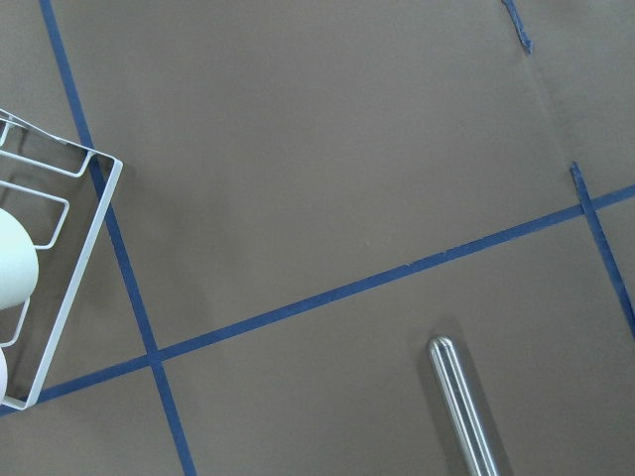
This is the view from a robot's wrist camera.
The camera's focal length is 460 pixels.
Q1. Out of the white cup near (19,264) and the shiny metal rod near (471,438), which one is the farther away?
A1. shiny metal rod

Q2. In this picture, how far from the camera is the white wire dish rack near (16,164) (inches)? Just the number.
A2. 16.1

